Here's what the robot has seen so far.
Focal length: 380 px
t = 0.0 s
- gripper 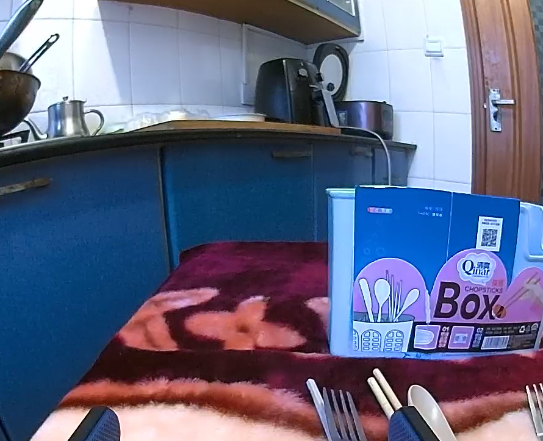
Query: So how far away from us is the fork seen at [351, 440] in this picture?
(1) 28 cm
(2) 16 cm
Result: 2
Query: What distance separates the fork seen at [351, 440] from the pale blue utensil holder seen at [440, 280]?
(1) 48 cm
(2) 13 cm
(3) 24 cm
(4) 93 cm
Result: 2
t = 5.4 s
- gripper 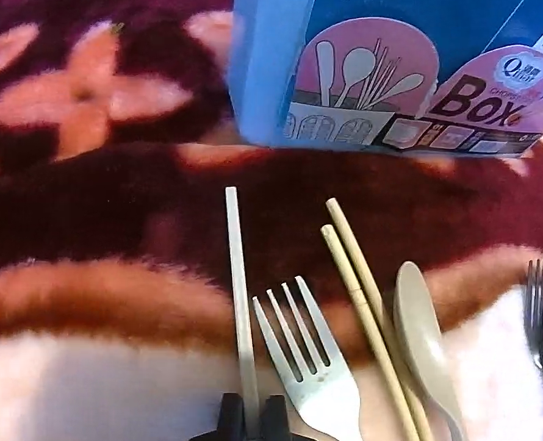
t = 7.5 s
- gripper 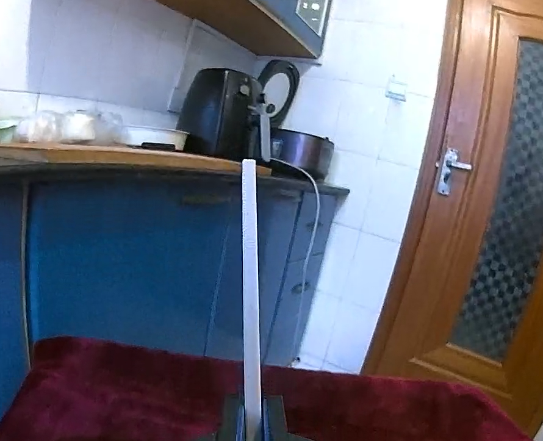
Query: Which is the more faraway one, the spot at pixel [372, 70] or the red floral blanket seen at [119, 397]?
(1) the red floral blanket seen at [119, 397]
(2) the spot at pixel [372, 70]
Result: 2
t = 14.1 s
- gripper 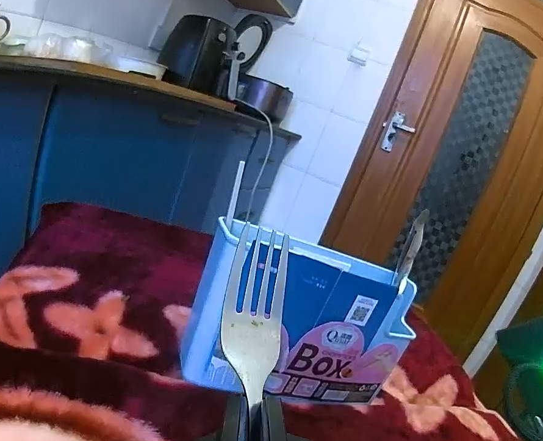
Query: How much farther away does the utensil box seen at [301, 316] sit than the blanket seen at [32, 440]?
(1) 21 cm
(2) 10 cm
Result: 2
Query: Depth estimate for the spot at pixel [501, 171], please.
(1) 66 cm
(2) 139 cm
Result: 2
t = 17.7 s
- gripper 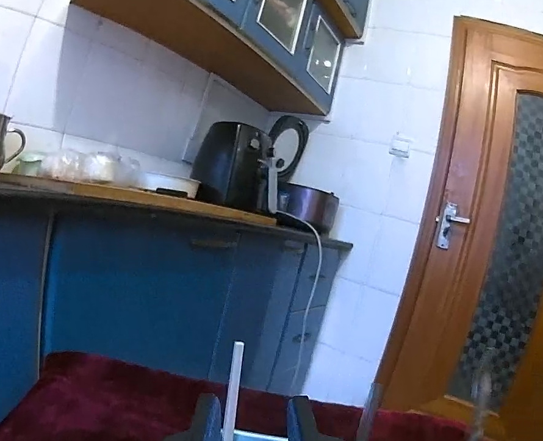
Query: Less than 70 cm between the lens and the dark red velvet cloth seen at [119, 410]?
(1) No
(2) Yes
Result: 2
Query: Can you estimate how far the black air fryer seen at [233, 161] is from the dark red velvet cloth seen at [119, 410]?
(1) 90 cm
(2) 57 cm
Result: 1
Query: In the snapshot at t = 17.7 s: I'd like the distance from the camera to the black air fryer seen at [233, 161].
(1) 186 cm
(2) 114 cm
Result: 2
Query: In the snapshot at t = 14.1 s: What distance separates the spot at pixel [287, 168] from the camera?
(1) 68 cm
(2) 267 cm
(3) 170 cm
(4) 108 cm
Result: 3
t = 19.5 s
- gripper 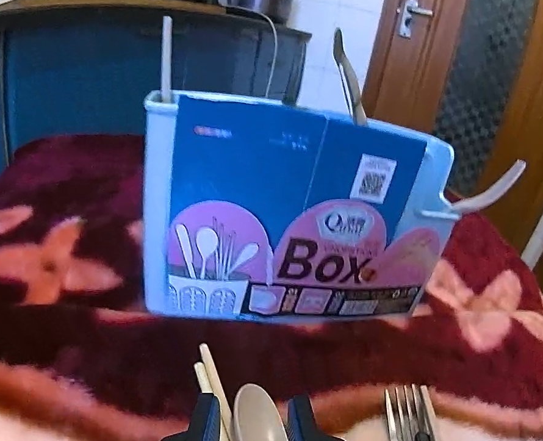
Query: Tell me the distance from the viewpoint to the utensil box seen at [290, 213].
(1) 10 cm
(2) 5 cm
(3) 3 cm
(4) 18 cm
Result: 4
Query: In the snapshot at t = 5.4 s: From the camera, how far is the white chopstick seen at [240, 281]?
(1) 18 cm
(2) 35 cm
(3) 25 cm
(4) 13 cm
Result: 4
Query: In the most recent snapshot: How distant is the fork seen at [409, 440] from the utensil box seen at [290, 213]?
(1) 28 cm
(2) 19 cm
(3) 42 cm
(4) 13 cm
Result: 4
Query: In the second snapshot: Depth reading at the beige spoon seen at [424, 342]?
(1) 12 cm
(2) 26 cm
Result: 1
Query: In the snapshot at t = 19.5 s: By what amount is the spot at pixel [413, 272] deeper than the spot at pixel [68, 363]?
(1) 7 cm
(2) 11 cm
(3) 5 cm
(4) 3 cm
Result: 1
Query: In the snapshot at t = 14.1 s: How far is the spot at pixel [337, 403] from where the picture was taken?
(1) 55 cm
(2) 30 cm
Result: 2
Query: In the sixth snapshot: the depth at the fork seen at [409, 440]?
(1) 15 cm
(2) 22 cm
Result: 1
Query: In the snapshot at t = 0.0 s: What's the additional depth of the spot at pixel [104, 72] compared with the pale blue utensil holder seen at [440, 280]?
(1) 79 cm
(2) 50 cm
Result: 1
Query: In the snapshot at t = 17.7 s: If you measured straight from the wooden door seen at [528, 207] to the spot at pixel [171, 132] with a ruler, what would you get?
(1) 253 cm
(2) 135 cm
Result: 2
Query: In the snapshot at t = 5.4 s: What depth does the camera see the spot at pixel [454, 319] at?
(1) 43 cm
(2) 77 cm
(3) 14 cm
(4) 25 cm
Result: 3
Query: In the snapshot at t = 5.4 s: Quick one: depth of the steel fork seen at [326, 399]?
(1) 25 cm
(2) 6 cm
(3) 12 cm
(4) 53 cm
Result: 3
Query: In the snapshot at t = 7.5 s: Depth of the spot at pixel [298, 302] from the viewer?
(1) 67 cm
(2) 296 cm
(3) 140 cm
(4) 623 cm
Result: 3
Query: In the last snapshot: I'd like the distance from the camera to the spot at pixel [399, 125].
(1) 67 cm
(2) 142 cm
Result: 2
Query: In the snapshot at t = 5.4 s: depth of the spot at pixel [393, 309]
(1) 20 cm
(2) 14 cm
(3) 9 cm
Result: 2
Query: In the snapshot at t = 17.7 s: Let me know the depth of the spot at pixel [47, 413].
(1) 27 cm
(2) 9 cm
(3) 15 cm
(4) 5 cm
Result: 1
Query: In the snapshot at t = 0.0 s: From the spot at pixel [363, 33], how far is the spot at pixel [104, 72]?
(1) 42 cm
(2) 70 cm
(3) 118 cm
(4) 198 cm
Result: 3
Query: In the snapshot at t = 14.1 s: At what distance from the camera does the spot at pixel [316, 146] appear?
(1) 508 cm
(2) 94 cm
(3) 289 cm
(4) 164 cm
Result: 4
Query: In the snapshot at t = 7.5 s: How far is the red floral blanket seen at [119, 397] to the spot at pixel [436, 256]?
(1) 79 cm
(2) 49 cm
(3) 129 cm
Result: 3
